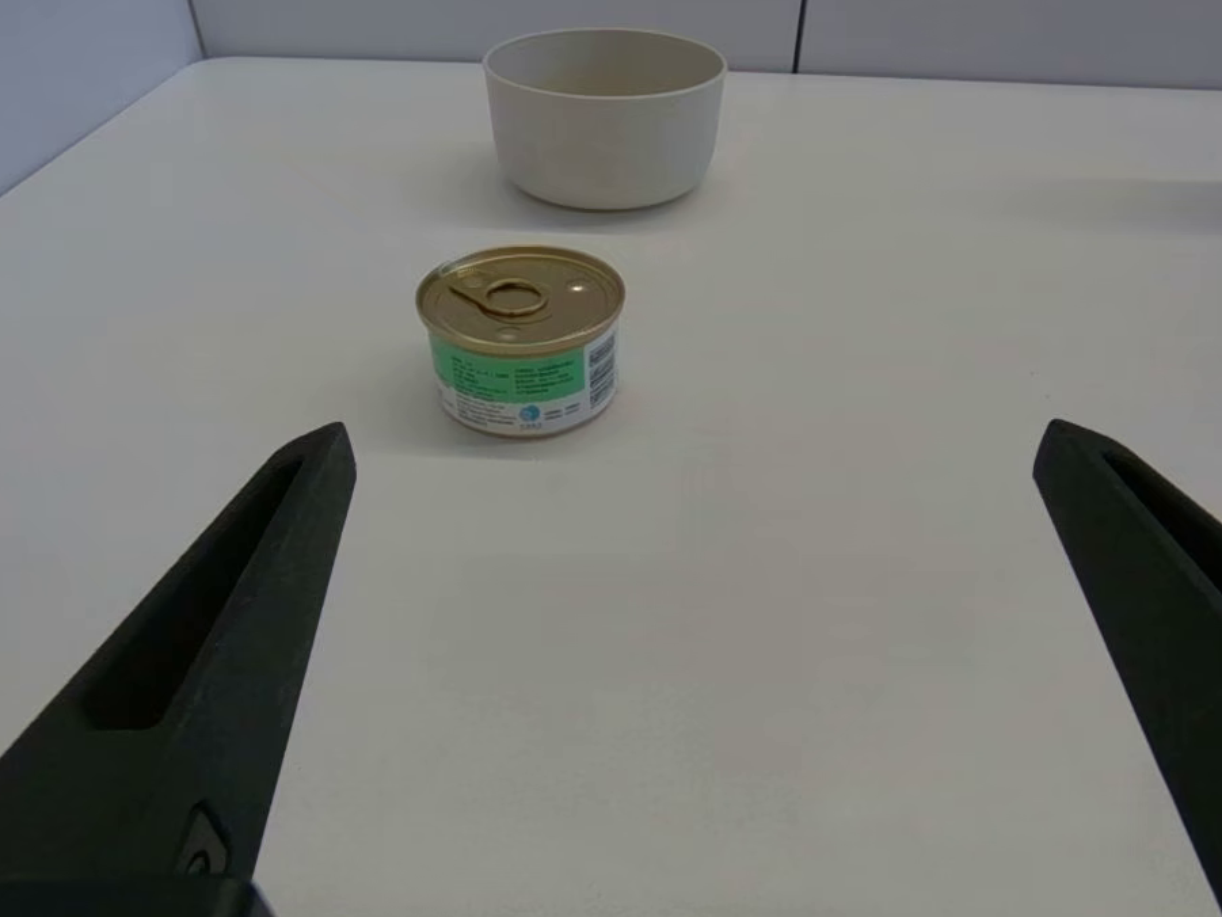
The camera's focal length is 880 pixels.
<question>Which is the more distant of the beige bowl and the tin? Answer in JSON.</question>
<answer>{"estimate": "beige bowl"}</answer>
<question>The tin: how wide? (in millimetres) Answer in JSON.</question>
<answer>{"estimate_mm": 60}</answer>
